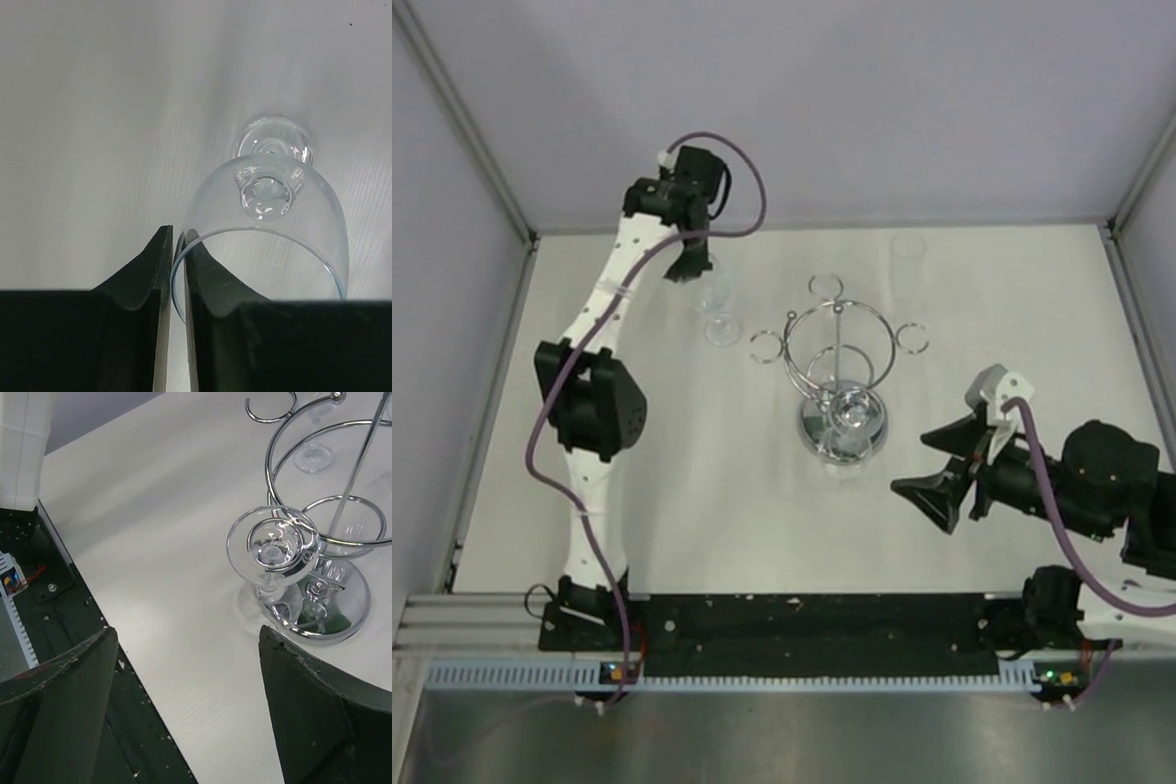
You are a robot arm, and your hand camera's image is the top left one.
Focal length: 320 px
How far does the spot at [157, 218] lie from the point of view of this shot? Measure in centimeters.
33.1 cm
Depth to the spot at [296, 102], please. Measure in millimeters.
278 mm
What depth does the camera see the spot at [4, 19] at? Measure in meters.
0.300 m
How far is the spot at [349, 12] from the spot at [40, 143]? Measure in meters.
0.309 m
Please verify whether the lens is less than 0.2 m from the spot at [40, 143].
No
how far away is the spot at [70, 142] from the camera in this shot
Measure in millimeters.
324 mm
